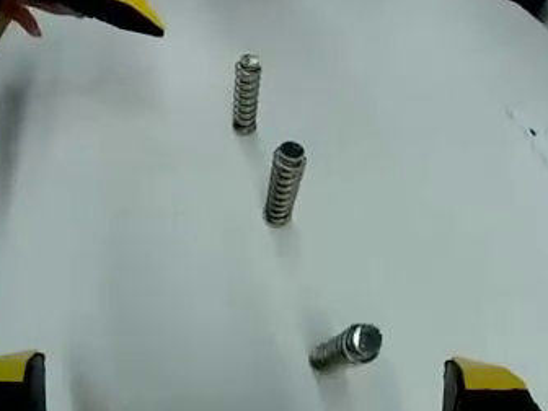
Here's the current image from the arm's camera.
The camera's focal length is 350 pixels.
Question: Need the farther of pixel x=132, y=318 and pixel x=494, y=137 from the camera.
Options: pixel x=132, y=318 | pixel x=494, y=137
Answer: pixel x=494, y=137

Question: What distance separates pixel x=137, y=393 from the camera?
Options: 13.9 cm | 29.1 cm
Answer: 13.9 cm

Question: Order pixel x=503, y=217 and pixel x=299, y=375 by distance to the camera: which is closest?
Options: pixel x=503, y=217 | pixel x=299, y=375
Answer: pixel x=299, y=375

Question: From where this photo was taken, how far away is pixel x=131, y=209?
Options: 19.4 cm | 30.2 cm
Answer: 19.4 cm

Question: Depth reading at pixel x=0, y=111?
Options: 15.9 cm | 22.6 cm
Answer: 22.6 cm

